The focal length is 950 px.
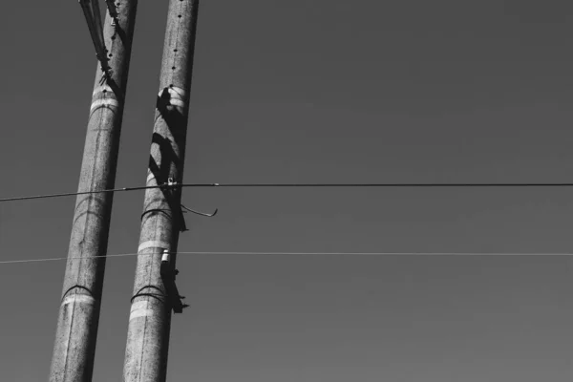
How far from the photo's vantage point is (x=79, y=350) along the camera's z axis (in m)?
7.11

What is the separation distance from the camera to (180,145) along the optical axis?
784 centimetres

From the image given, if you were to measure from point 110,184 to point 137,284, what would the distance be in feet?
3.66

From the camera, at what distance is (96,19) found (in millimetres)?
8195

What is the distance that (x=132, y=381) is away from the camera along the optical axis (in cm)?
674

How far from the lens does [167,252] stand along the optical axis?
7191 millimetres

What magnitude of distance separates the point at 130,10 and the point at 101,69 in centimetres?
75

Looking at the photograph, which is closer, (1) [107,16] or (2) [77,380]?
(2) [77,380]

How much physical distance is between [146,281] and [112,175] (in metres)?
1.23

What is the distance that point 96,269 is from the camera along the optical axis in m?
7.45

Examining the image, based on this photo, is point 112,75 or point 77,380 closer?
point 77,380

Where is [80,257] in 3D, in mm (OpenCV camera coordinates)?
(-1618, 522, 7477)

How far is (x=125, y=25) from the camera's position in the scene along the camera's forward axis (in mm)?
8648

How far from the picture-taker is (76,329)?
7184 millimetres

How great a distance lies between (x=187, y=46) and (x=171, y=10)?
42 cm

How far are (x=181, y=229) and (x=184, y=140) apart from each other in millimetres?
779

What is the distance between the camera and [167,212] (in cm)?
739

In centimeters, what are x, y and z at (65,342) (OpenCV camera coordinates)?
(-166, 114, 715)

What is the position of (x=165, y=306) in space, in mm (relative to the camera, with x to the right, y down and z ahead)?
(-902, 860, 7105)

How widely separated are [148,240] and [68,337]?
0.94 meters
